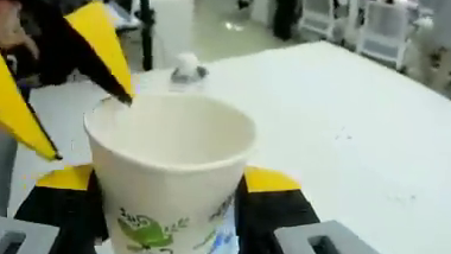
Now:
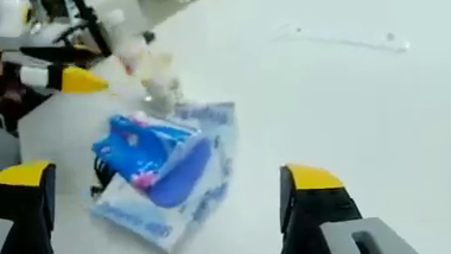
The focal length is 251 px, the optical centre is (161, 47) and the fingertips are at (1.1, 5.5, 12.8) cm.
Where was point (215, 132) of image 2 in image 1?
[231, 229]
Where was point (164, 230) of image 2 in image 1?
out of view
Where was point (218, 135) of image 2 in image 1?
[232, 235]
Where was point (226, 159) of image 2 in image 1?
out of view
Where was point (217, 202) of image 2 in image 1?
out of view
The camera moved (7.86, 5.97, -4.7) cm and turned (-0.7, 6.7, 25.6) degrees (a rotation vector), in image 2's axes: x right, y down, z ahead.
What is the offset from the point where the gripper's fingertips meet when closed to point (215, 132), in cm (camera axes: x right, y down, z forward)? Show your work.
Match in image 1: (231, 229)
Lens distortion: too large to triangulate
Depth by eye ≈ 31.6 cm
Right of the camera ≈ 7.1 cm
Down from the camera ≈ 11.4 cm
From the fingertips = (right, down, depth) − fingertips = (7.1, 11.4, 31.6) − (1.1, 5.5, 12.8) = (6.0, 5.9, 18.8) cm
Between the fingers? no
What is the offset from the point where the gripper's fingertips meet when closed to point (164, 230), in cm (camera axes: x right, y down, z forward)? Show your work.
Match in image 1: out of view, so can't triangulate
Depth by eye ≈ 19.7 cm
Right of the camera ≈ 0.2 cm
Down from the camera ≈ 17.9 cm
From the fingertips = (right, down, depth) − fingertips = (0.2, 17.9, 19.7) − (1.1, 5.5, 12.8) = (-0.9, 12.4, 6.9) cm
Between the fingers? no
